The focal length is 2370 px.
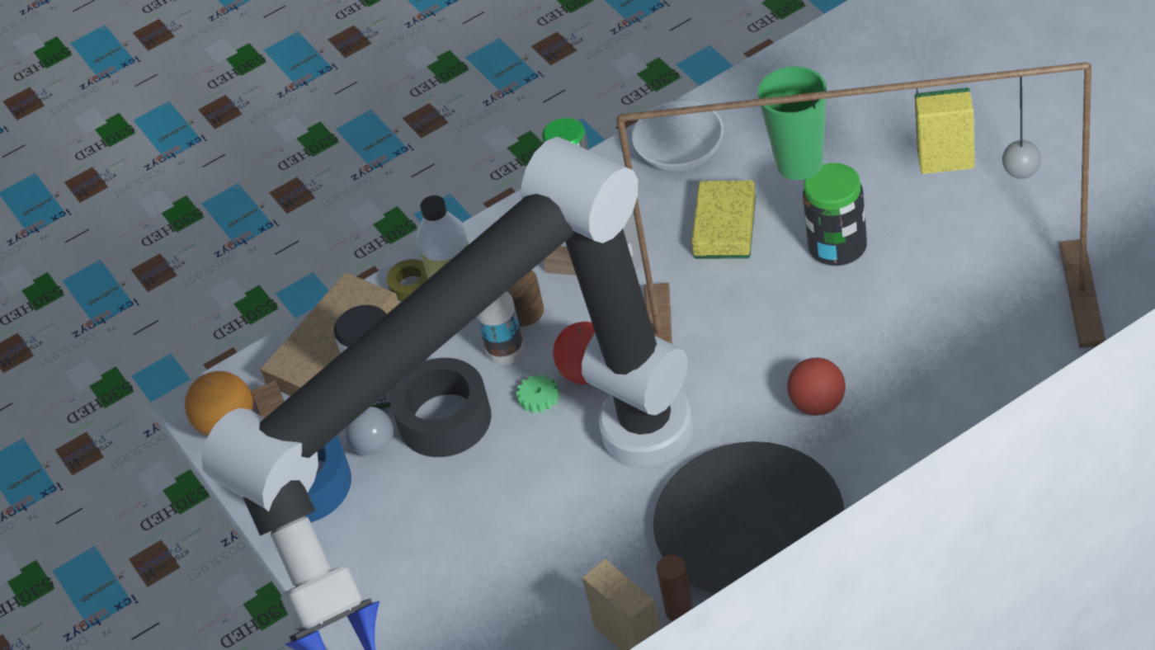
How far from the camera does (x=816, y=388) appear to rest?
2.68 metres

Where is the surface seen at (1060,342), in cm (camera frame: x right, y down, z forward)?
(55.8, 2.1, 274.2)

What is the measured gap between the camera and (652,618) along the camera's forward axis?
8.187 feet

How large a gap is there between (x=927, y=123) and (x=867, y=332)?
0.36 m

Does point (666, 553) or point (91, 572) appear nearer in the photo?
point (666, 553)

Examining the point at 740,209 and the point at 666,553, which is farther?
the point at 740,209

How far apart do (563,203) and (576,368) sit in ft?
1.39

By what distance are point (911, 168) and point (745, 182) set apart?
209 mm

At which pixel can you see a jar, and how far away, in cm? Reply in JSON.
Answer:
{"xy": [835, 215], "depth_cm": 279.3}

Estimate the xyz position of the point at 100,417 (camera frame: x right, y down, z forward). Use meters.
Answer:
(-0.814, 0.158, 4.045)

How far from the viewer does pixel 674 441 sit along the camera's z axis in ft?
8.83

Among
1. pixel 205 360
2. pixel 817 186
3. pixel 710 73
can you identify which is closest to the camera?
pixel 817 186

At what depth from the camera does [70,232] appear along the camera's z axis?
435.0cm

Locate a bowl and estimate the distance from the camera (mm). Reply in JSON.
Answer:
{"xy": [678, 138], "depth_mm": 3042}

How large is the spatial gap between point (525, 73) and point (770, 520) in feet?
6.46

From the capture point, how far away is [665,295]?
9.384 ft

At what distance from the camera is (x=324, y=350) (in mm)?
2855

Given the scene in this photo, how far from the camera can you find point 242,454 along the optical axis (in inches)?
94.62

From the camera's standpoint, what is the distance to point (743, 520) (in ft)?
8.66
